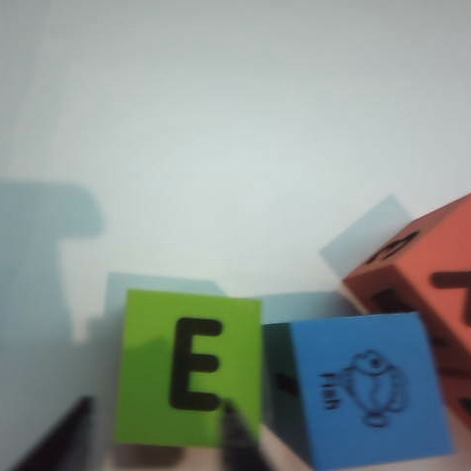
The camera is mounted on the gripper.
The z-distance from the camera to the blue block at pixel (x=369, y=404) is 6.1 inches.
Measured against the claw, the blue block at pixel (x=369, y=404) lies right.
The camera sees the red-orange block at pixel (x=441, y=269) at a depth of 6.6 inches.
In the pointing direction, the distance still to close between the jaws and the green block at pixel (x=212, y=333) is 2.2 inches.
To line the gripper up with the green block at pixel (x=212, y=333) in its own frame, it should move 0.5 inches right and 1.1 inches down.
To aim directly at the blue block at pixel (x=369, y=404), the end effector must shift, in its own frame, down.
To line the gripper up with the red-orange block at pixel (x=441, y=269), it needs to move 3.9 inches right.
